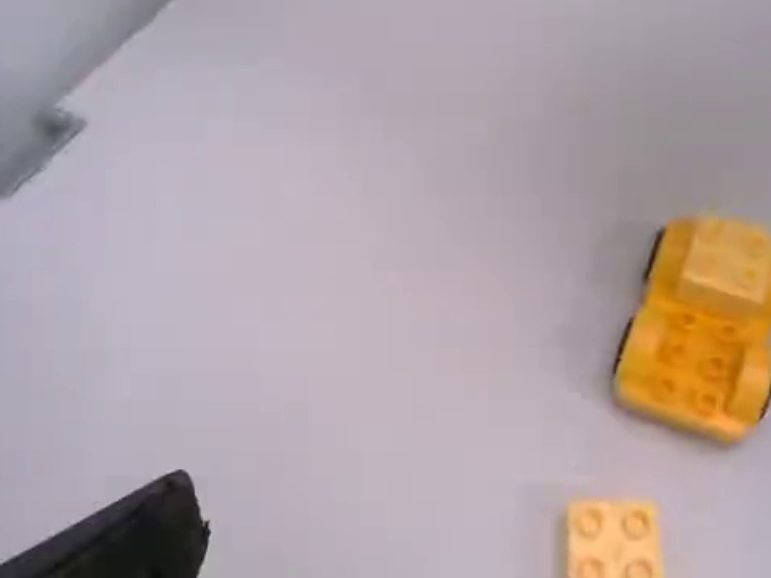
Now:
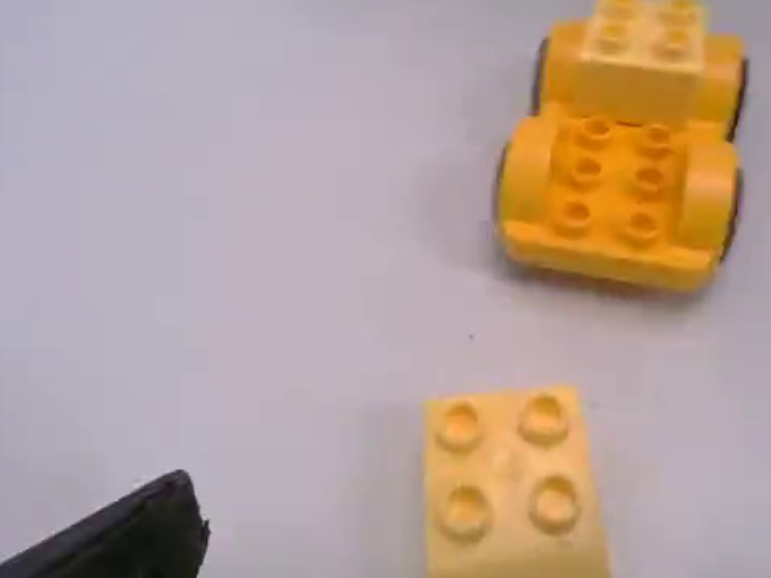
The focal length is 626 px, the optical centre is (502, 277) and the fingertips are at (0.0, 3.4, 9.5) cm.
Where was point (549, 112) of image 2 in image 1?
[657, 299]
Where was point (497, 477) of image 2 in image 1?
[609, 554]
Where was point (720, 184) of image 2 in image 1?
[761, 381]
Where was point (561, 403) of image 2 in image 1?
[648, 516]
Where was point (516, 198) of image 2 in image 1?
[630, 371]
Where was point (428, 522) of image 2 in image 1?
[569, 574]
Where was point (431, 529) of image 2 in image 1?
out of view
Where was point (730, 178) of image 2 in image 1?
[768, 378]
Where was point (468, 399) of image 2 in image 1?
[596, 506]
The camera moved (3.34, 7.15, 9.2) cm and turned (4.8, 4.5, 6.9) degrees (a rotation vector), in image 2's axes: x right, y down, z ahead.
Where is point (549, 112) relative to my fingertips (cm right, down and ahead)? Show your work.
In image 1: (657, 299)
Lens distortion: small
Corrected for the turn = (657, 299) rotated by (-4.8, -4.5, -6.9) degrees = (611, 335)
Parallax in y = 335 − 112 = 223 px
Pixels from centre = 335 − 277 = 58 px
Depth = (focal length × move down − pixels from centre × move ahead) ÷ parallax = (626 × 7.15 − 58 × 9.2) ÷ 223 = (4475.9 − 533.6) ÷ 223 = 3942.3 ÷ 223 = 17.7 cm
Right of the camera = (x − centre x) × depth ÷ focal length = (549 − 502) × 17.7 ÷ 626 = 1.3 cm
Down from the camera = (y − centre y) × depth ÷ focal length = (112 − 277) × 17.7 ÷ 626 = -4.7 cm
From the fingertips = (right, down, depth) − fingertips = (1.3, -4.7, 17.7) − (0.0, 3.4, 9.5) = (1.3, -8.1, 8.2) cm
Between the fingers? no
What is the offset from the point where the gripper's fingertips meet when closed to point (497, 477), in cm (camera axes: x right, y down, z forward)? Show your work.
In image 1: (609, 554)
Lens distortion: small
Corrected for the turn = (609, 554) rotated by (-4.8, -4.5, -6.9) degrees = (599, 603)
Parallax in y = 603 − 477 = 126 px
Pixels from centre = 603 − 277 = 326 px
Depth = (focal length × move down − pixels from centre × move ahead) ÷ parallax = (626 × 7.15 − 326 × 9.2) ÷ 126 = (4475.9 − 2999.2) ÷ 126 = 1476.7 ÷ 126 = 11.7 cm
Right of the camera = (x − centre x) × depth ÷ focal length = (497 − 502) × 11.7 ÷ 626 = -0.1 cm
Down from the camera = (y − centre y) × depth ÷ focal length = (477 − 277) × 11.7 ÷ 626 = 3.7 cm
From the fingertips = (right, down, depth) − fingertips = (-0.1, 3.7, 11.7) − (0.0, 3.4, 9.5) = (-0.1, 0.3, 2.2) cm
Between the fingers? no
